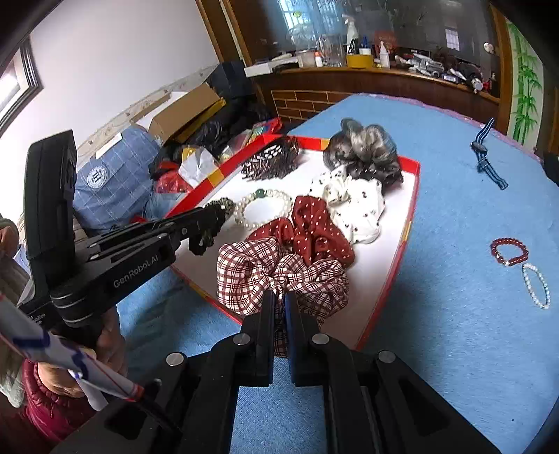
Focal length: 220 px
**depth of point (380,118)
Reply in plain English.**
Roughly 37.9 centimetres.

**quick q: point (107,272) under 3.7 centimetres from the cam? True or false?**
False.

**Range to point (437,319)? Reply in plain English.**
Around 13.4 centimetres.

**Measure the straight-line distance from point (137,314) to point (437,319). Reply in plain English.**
roughly 31.4 centimetres

